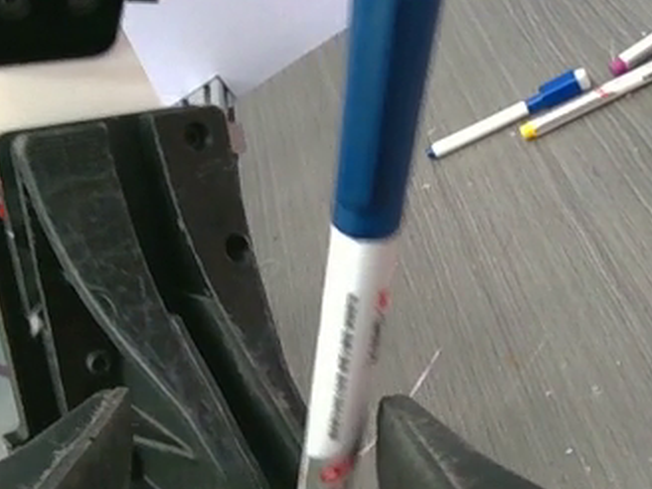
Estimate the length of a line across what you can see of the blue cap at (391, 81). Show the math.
Actual size: about 1.0 cm
Opposite edges: (347, 73), (425, 88)
Apparent size = sqrt((425 - 347)^2 + (88 - 73)^2) = 79 px
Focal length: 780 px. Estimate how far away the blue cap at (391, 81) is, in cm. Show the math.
Distance = focal length * actual size / apparent size = 780 * 1.0 / 79 = 9.9 cm
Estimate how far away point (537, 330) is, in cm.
41.8
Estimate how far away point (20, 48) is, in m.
0.204
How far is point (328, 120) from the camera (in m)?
0.665
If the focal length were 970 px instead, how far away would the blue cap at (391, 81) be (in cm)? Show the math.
Distance = focal length * actual size / apparent size = 970 * 1.0 / 79 = 12.3 cm
